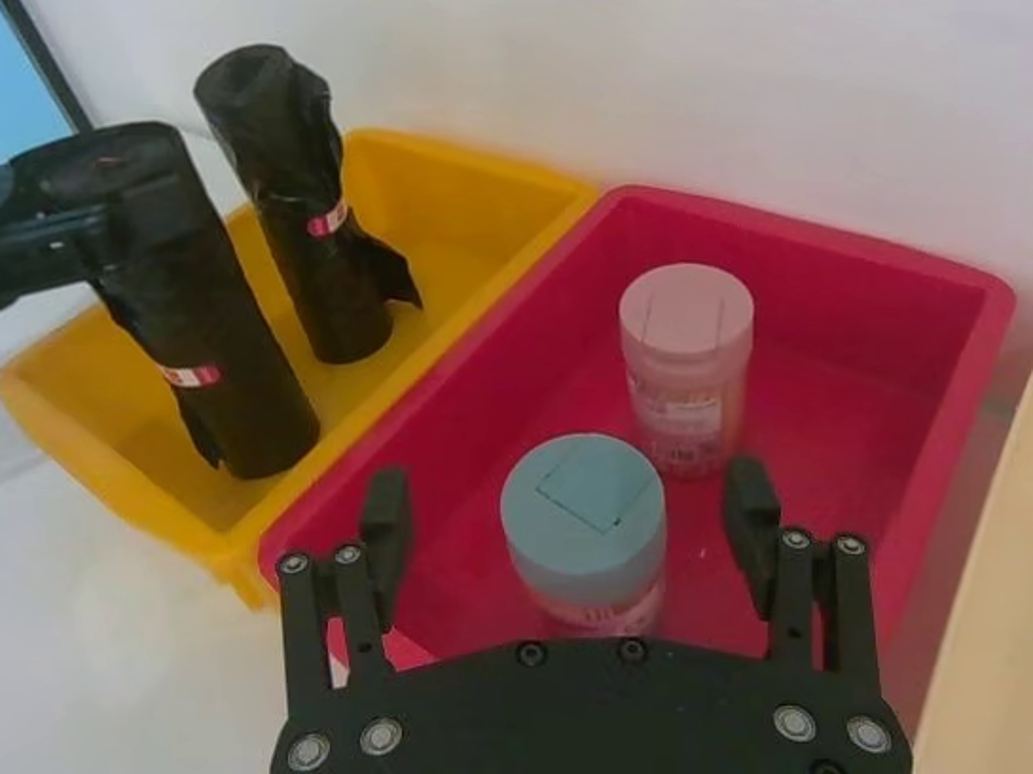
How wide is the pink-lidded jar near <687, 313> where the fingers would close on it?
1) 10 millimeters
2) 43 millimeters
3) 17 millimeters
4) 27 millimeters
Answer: 2)
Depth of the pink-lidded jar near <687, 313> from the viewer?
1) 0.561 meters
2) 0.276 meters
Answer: 2)
